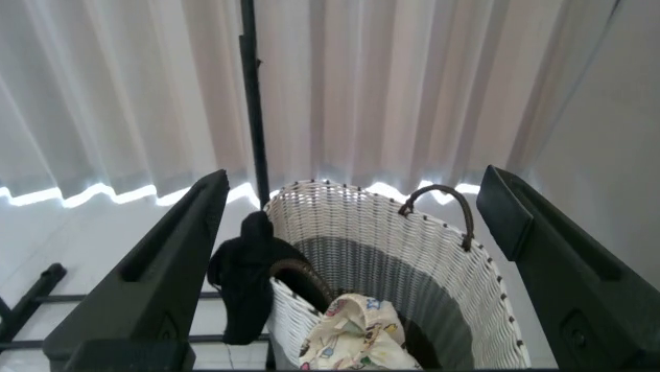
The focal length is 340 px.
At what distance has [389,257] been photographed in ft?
2.429

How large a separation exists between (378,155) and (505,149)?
0.453 metres

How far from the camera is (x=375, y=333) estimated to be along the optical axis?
33.7cm

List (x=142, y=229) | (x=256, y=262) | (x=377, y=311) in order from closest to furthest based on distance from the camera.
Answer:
(x=377, y=311), (x=256, y=262), (x=142, y=229)

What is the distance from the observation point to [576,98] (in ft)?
3.491

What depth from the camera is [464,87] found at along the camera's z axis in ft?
3.484

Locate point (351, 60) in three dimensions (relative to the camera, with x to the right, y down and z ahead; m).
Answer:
(0.063, -0.377, 1.011)

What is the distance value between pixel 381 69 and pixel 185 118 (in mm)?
647

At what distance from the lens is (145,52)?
1000mm

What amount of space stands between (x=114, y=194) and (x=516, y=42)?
57.12 inches

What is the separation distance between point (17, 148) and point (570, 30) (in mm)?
1790

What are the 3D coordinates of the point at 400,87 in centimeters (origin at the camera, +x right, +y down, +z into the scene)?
(21.8, -30.8, 105.5)

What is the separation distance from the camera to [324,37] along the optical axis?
97.0 cm

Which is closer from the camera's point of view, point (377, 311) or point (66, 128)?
point (377, 311)

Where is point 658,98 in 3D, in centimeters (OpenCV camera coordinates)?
(81.8, -21.7, 83.6)

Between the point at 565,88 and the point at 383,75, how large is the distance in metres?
0.590

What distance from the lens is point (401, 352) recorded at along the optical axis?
36.0cm

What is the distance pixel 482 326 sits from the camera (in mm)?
532

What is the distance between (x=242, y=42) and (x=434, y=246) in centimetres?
49.4

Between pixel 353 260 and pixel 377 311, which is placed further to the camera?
pixel 353 260

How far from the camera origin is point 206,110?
1.089 m

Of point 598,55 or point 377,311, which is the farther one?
point 598,55

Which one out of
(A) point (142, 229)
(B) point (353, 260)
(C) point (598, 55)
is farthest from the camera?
(A) point (142, 229)
